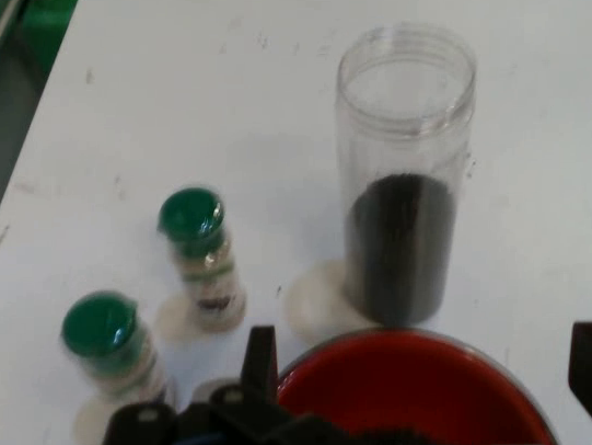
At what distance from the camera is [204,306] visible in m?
0.416

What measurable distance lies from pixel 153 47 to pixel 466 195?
0.333 m

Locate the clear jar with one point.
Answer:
(407, 163)

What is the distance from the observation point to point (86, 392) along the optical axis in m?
0.423

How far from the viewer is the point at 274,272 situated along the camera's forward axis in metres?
0.463

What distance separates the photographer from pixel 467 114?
297mm

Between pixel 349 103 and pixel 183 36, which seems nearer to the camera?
pixel 349 103

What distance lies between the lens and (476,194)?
0.483 m

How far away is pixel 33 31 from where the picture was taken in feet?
2.802

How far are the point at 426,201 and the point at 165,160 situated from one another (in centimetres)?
28.1

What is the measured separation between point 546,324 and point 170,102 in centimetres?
35.8

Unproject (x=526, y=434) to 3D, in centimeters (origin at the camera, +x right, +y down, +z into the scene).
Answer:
(11.6, 10.7, 33.6)

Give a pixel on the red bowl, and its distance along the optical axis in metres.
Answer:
[407, 394], 0.373 metres

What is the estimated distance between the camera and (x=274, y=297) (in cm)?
45.1

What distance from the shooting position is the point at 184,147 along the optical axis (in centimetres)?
54.9

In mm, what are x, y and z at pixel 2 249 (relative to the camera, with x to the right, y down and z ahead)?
(-221, 20, 503)

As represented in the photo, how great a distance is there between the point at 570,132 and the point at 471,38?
13.4 centimetres

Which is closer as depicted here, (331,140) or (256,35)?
(331,140)

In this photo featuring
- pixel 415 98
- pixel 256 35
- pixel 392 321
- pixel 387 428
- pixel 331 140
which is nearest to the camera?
pixel 415 98
